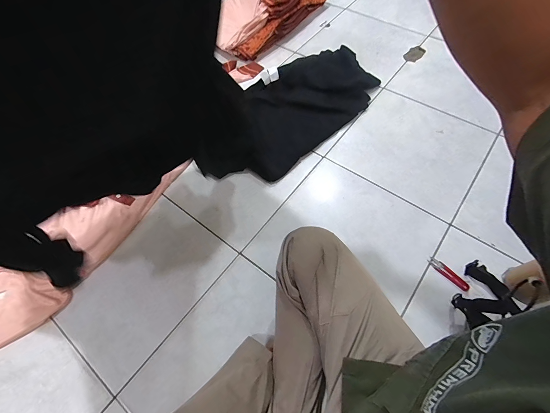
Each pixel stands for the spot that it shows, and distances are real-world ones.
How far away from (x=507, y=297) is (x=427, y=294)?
0.581 feet

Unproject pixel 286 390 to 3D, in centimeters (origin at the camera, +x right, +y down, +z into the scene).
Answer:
(2.1, 33.3, 50.6)

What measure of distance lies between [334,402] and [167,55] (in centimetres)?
73.3

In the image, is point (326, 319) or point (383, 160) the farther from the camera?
point (383, 160)

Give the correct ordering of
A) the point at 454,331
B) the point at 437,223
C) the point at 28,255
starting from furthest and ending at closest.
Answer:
the point at 437,223 → the point at 454,331 → the point at 28,255

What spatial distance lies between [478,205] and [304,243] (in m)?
0.56

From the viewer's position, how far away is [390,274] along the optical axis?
70.9cm

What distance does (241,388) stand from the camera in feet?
1.68

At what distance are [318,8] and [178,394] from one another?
154.7 cm

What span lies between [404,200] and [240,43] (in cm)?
86.6

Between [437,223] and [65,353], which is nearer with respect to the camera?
[65,353]

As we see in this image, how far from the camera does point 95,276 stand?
718 millimetres

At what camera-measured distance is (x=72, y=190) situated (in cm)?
54.4

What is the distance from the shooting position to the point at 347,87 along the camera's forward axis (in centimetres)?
101.2

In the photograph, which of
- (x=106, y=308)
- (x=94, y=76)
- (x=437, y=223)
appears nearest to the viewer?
(x=94, y=76)

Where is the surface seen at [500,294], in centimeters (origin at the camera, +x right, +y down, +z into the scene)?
(52.5, 20.5, 64.9)

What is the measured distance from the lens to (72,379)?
622mm

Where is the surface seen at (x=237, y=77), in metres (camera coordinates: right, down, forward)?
(-0.143, -0.498, 1.079)

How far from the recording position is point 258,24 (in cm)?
110.4

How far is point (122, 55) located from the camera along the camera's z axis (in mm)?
549

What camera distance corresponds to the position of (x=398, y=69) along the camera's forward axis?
3.524 feet

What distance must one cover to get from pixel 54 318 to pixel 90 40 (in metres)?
0.63
